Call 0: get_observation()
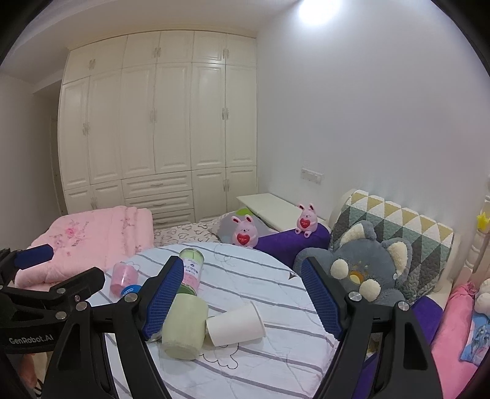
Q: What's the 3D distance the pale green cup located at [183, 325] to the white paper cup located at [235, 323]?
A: About 8.4 centimetres.
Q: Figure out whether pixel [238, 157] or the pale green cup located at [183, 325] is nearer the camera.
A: The pale green cup located at [183, 325].
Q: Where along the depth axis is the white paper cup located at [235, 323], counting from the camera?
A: About 26.6 centimetres.
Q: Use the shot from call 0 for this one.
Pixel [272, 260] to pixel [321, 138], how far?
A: About 113.9 centimetres.
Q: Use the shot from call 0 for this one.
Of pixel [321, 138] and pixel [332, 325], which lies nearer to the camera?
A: Pixel [332, 325].
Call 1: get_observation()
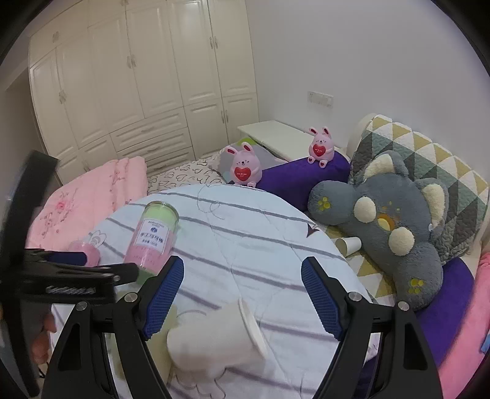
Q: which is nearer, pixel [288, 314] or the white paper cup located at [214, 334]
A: The white paper cup located at [214, 334].
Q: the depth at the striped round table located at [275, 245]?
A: About 28.6 centimetres.
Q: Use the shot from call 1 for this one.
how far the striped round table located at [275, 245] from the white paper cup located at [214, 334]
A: About 17.2 centimetres.
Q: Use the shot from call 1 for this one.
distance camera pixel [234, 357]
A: About 13.4 centimetres.
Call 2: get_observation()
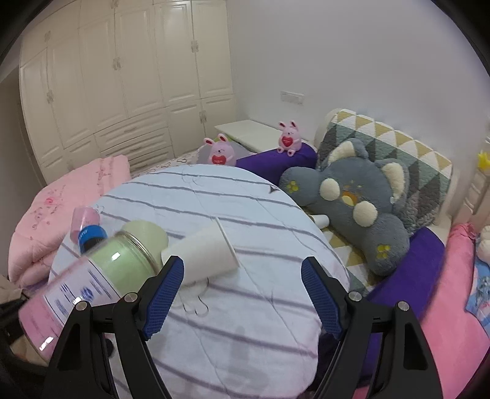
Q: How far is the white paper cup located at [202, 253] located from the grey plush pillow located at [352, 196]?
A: About 62.8 centimetres.
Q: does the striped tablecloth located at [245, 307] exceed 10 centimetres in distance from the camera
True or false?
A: True.
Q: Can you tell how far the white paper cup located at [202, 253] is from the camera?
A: About 21.8 centimetres.
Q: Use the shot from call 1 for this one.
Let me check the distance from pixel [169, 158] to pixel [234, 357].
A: About 199.4 centimetres.
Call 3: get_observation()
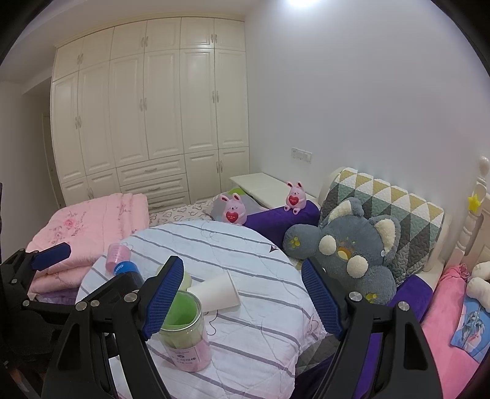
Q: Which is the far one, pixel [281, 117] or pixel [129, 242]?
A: Pixel [281, 117].
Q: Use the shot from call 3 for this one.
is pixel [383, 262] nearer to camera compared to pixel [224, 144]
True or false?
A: True.
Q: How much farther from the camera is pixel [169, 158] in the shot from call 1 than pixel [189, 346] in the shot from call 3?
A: 166.8 centimetres.
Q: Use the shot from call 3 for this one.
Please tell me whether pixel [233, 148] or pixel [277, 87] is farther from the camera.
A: Pixel [233, 148].
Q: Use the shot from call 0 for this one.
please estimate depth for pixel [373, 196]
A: About 88.1 centimetres.
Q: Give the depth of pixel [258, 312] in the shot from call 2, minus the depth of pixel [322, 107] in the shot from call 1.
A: -87.5 centimetres.
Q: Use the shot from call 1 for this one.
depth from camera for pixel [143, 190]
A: About 101.2 centimetres.
